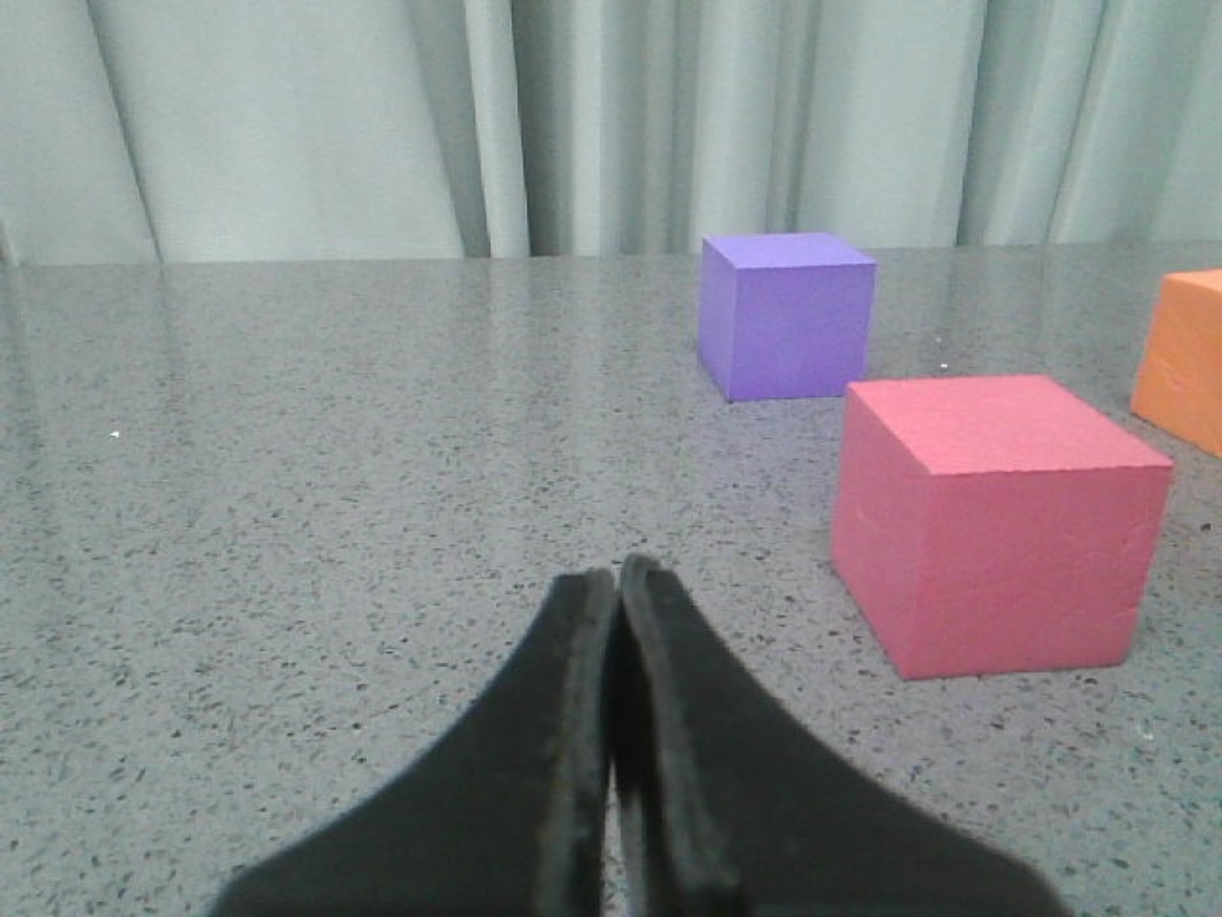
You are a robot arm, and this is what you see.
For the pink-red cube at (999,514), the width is 8.4 centimetres.
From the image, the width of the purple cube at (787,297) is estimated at 8.0 centimetres.
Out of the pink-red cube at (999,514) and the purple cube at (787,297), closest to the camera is the pink-red cube.
